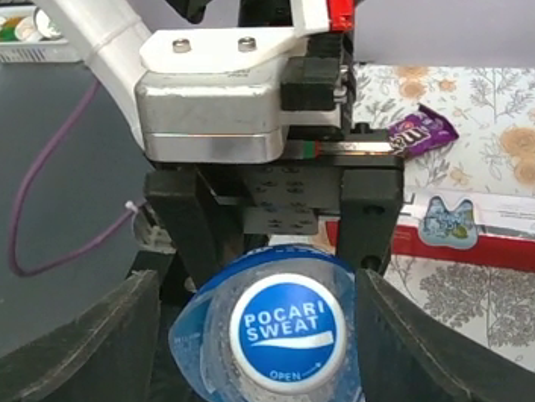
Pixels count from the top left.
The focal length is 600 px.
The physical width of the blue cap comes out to 1.1 inches.
